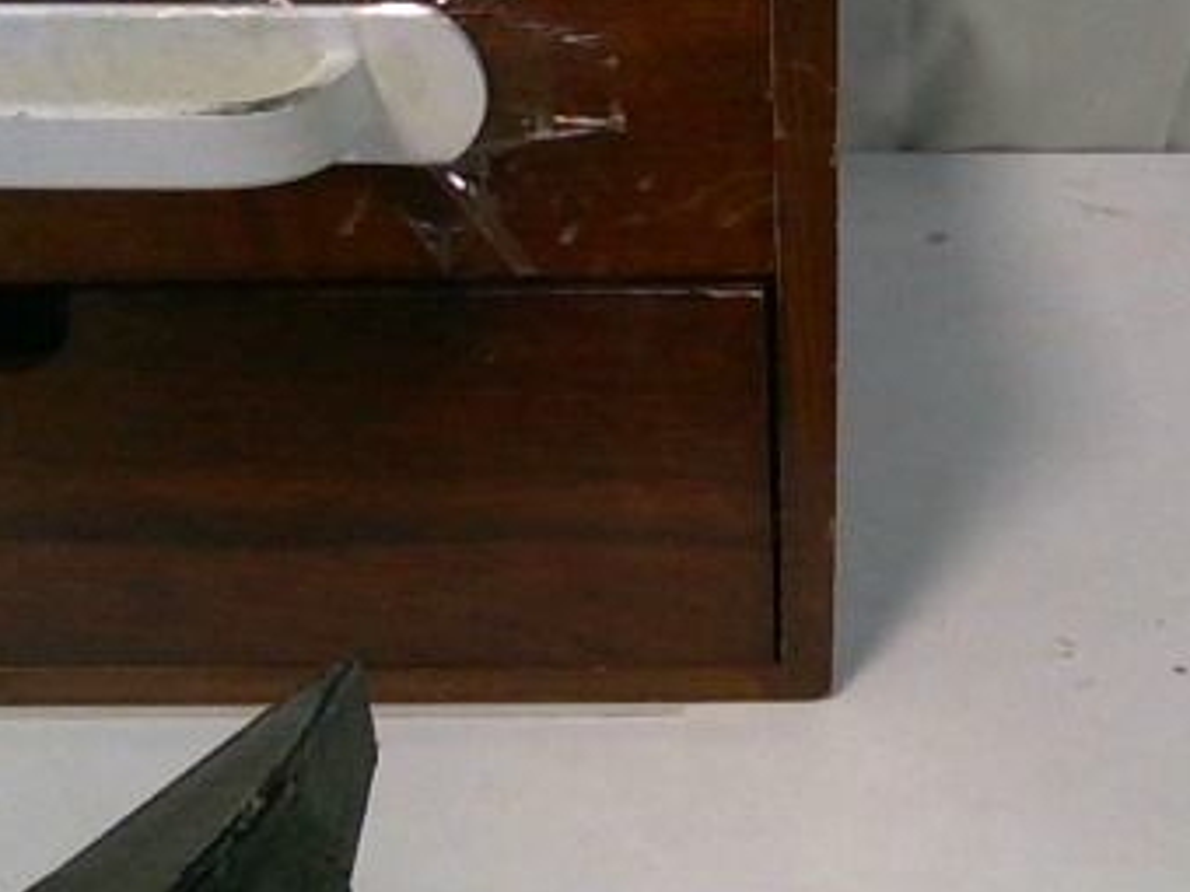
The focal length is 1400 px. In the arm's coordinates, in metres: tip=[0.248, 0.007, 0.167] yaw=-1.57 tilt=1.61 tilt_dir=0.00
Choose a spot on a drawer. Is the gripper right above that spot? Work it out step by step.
Drawer: pixel (631, 1)
Where the gripper would land: below the picture
Error right in the picture ≈ -0.038 m
Error up in the picture ≈ 0.175 m
Picture right, in the arm's axes = (cos(yaw), sin(yaw)) = (cos(-1.57), sin(-1.57)) = (0.001, -1.000)
Picture up, in the arm's axes = (-sin(yaw), cos(yaw)) = (1.000, 0.001)
Move = error right × picture right + error up × picture up = -0.038 × (0.001, -1.000) + 0.175 × (1.000, 0.001) = (0.175, 0.038) m
New position = tip + move = (0.248, 0.007) + (0.175, 0.038) = (0.423, 0.045) m
Distance to move = √(0.175² + 0.038²) = 0.179 m
Lined up (within 0.02 m)? 0.179 ≥ 0.02, so no
